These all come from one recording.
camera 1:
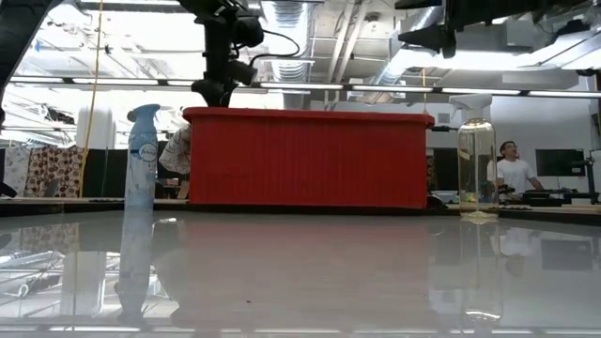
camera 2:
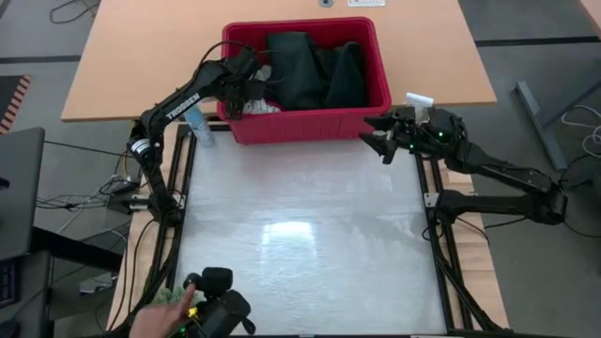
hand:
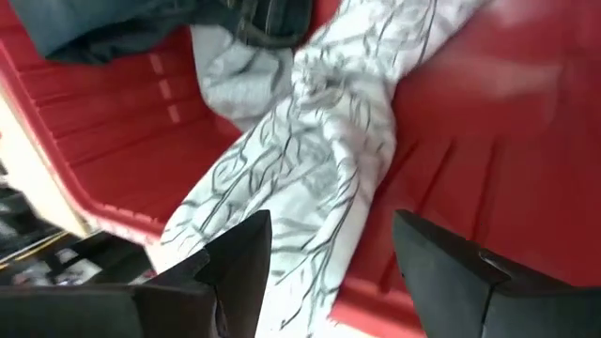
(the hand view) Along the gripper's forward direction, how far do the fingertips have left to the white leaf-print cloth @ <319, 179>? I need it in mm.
79 mm

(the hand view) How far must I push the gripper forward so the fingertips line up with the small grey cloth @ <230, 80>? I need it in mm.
243 mm

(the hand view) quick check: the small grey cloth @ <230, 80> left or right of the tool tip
left

